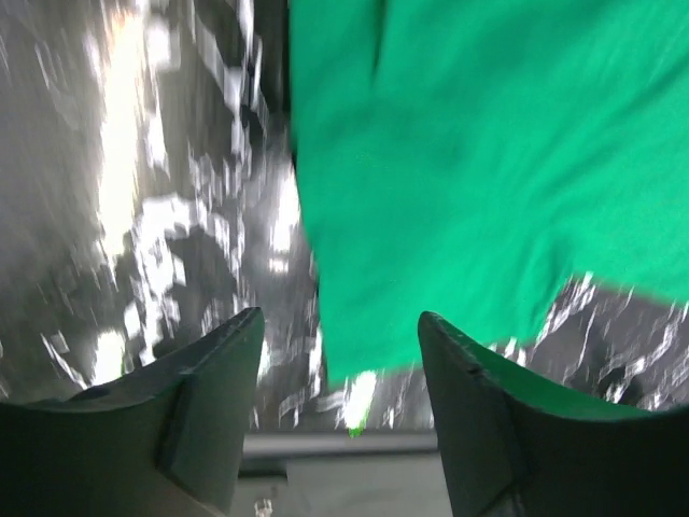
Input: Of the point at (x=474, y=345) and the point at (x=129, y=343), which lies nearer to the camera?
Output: The point at (x=474, y=345) and the point at (x=129, y=343) differ in depth, and the closer of them is the point at (x=474, y=345).
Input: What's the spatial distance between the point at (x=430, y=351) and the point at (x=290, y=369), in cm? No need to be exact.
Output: Straight-line distance, the point at (x=430, y=351) to the point at (x=290, y=369): 18 cm.
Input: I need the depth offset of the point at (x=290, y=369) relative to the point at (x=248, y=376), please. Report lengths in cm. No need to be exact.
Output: The camera's distance to the point at (x=290, y=369) is greater than its distance to the point at (x=248, y=376) by 16 cm.
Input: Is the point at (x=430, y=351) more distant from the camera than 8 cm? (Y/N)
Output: Y
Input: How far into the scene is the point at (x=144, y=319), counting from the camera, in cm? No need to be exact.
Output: The point at (x=144, y=319) has a depth from the camera of 24 cm.
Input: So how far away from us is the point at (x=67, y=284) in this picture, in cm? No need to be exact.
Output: The point at (x=67, y=284) sits 22 cm from the camera.
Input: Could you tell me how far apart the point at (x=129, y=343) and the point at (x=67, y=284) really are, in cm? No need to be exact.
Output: The point at (x=67, y=284) lies at a distance from the point at (x=129, y=343) of about 5 cm.
